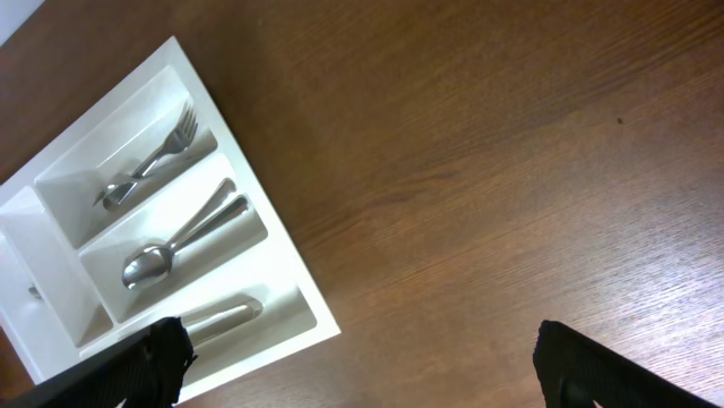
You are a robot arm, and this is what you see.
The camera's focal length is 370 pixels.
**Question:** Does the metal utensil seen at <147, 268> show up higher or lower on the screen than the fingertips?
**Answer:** higher

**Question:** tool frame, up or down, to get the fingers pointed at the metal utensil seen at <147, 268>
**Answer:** down

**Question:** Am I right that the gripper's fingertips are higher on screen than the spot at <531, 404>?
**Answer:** yes

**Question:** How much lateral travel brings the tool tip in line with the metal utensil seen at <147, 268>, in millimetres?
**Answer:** 257 millimetres left

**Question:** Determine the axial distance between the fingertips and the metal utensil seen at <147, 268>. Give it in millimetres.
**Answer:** ~295 millimetres

